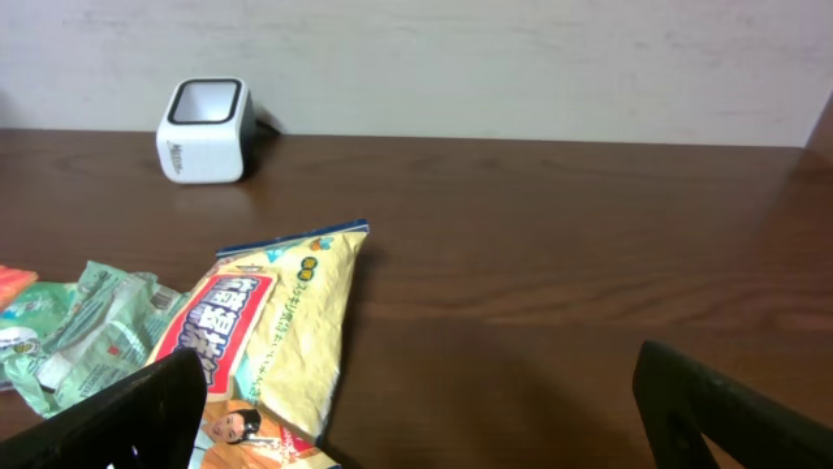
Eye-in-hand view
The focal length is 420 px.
Q: Say the barcode at [163, 297] is blown rightward. Does it drift toward the edge or the middle of the image?
A: the middle
Q: Taking min over x of the image's centre point and the teal packet at [96, 347], which would be picked, the centre or the object?
A: the object
Q: With the camera's rightward direction counted as positive, is the sideways correction the gripper needs to line up with the teal packet at [96, 347] negative or positive?
A: negative
